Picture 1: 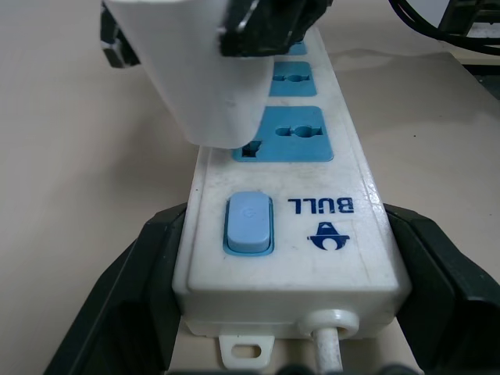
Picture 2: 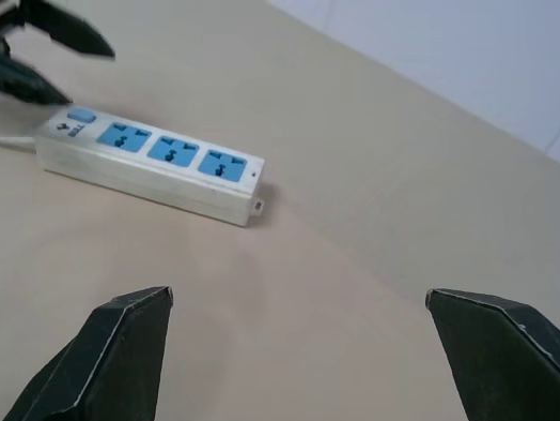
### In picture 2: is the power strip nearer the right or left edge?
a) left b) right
a) left

